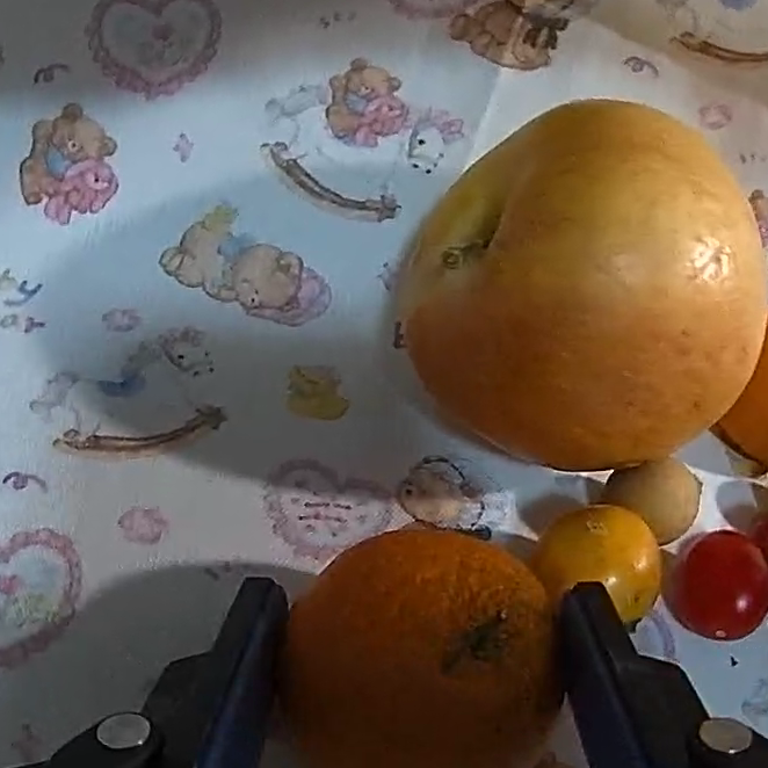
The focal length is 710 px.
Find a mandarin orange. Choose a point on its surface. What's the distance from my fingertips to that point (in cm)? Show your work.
Where the fingertips would meet: at (414, 598), depth: about 13.1 cm
Mandarin orange: at (424, 672), depth: about 9.6 cm
Ahead = object depth - fingertip depth = 9.6 - 13.1 = -3.5 cm
Right of the fingertips: about 0.1 cm
Down from the fingertips: about 0.2 cm
Distance = sqrt(ahead^2 + right^2 + down^2) = sqrt((-3.5)^2 + 0.1^2 + 0.2^2) = 3.5 cm
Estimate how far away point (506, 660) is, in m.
0.099
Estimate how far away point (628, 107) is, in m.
0.139
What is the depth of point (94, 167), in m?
0.179
